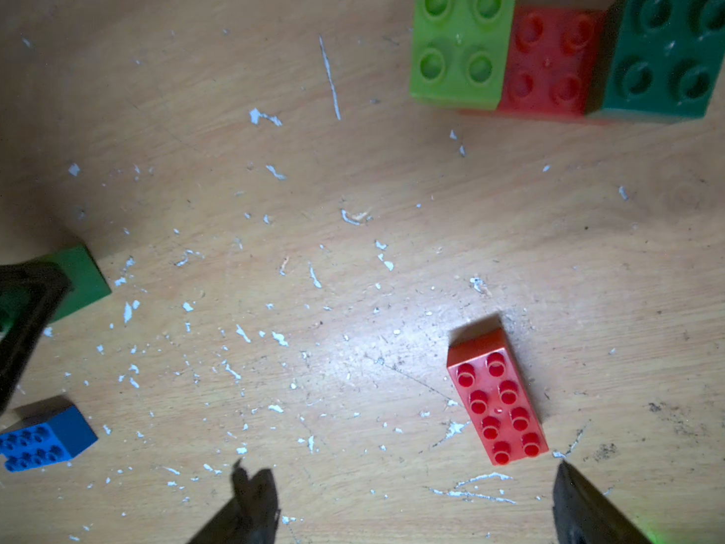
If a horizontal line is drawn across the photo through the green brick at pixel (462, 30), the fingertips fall below it.
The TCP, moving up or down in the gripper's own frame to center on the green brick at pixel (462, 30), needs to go 11.1 cm up.
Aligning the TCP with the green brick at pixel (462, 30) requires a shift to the right.
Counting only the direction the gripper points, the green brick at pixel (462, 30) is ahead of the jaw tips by 6.7 cm.
